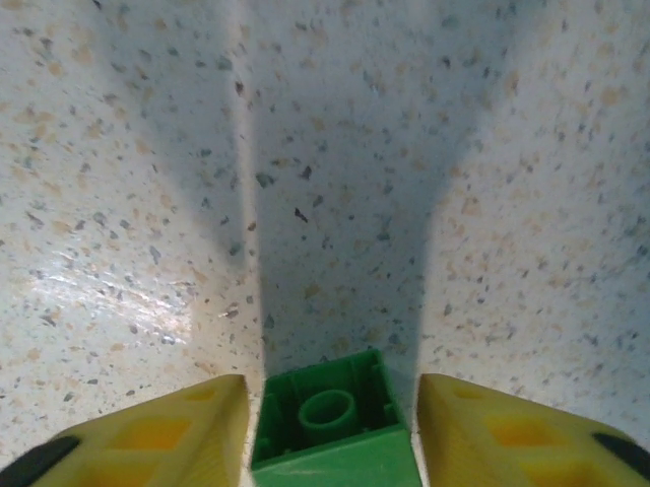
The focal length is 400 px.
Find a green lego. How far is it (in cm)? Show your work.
Pixel: (332, 424)
Endpoints: (260, 418), (403, 418)
Size in the image = 403 - 260 = 143 px
Physical size ≈ 3.1 cm
Depth = focal length × physical size / size in the image = 400 × 3.1 / 143 = 8.7 cm
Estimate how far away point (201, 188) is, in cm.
9.4
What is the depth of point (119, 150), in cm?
9.1
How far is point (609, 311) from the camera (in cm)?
10.6
